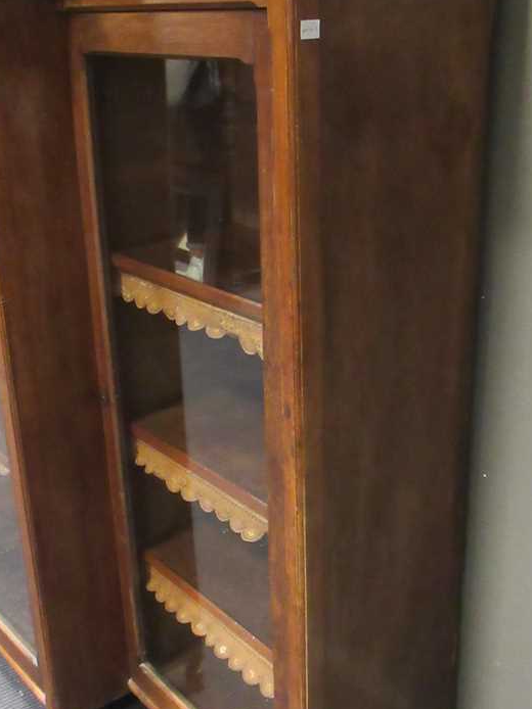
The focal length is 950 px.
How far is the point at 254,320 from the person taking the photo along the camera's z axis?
1053mm

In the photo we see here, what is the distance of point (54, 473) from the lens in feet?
4.48

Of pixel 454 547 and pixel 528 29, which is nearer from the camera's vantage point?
pixel 528 29

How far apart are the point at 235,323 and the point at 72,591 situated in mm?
589

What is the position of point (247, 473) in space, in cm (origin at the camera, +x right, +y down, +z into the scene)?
(-2, 15, 122)

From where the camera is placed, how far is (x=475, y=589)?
1264 mm

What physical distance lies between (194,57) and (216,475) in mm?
525

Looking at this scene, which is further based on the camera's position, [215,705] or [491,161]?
[215,705]

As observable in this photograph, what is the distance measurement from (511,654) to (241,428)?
46cm

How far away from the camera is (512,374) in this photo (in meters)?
1.13

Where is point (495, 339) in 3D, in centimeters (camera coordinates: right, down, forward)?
(27, -2, 113)

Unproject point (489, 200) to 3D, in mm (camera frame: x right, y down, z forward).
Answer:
(254, -175, 1095)

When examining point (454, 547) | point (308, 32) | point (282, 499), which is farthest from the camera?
point (454, 547)

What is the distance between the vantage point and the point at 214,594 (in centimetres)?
135

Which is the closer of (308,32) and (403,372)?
(308,32)

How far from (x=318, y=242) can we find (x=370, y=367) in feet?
0.56

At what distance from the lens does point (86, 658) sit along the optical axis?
4.90 ft

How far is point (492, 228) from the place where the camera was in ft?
3.62

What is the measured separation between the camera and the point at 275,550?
1074 millimetres

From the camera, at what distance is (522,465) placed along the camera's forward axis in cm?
115

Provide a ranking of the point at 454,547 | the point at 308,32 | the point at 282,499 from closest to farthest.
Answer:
the point at 308,32, the point at 282,499, the point at 454,547

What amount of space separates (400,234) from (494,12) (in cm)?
25

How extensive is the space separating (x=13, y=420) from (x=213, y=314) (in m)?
0.37
